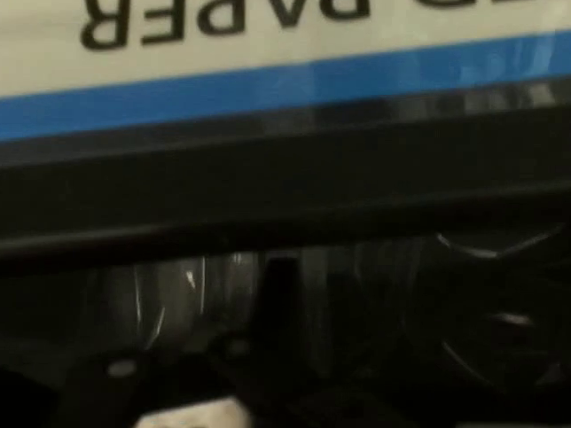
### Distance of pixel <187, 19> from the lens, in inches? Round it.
6

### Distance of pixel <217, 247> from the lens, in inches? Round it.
6

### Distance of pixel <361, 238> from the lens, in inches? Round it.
5

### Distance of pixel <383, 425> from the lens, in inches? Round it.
3

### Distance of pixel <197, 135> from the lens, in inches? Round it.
5

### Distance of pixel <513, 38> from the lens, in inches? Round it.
5

